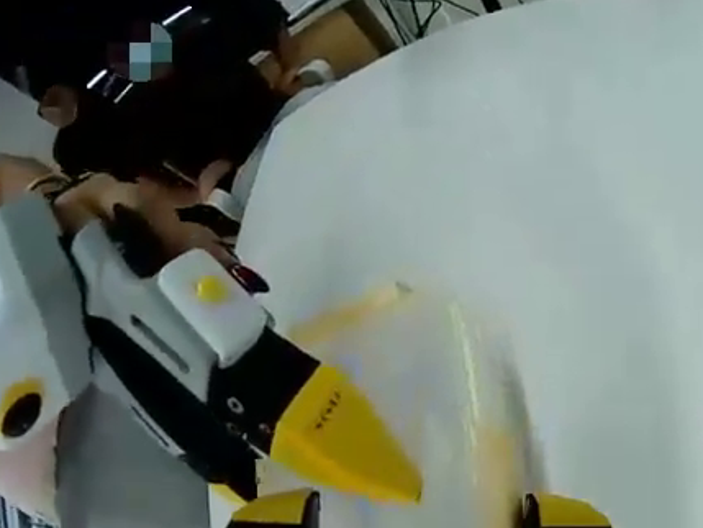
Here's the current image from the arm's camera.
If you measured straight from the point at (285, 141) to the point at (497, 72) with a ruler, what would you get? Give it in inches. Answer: ~12.4 inches
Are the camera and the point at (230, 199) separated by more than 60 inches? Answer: No
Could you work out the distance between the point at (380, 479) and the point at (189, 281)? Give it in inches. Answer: Around 2.9 inches.
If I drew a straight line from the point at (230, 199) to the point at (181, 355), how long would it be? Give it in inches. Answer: It's about 39.9 inches.
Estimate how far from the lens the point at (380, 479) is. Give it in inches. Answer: It's roughly 3.2 inches from the lens.
